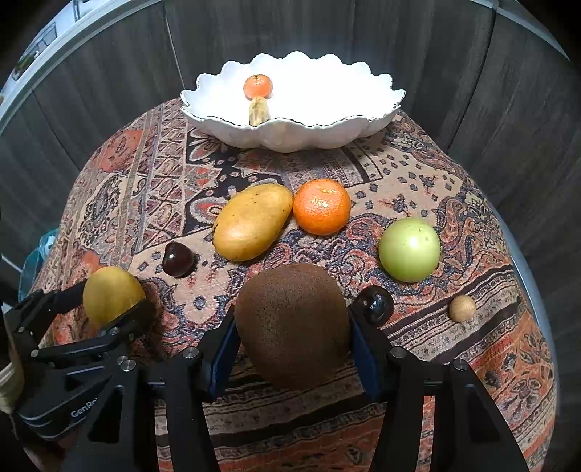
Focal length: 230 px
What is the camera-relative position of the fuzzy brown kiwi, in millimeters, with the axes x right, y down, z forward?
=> [-2, 24, 86]
